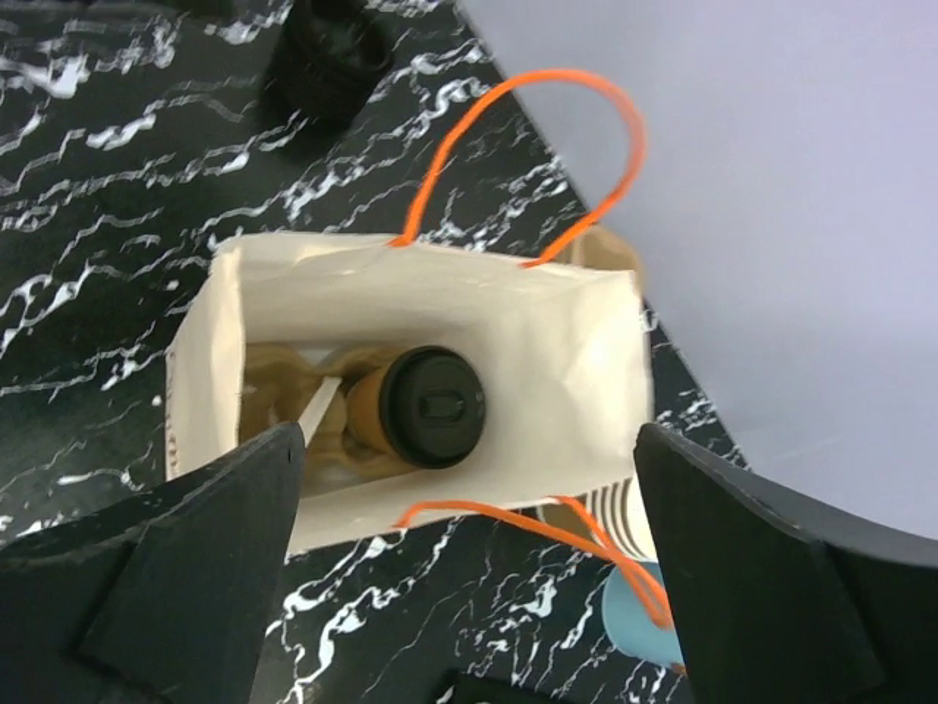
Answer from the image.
Operator: How much jaw opening does the takeout coffee require?
Robot: about 106 mm
Operator: What's the depth of the paper bag near (548, 333) in this frame?
Robot: about 365 mm
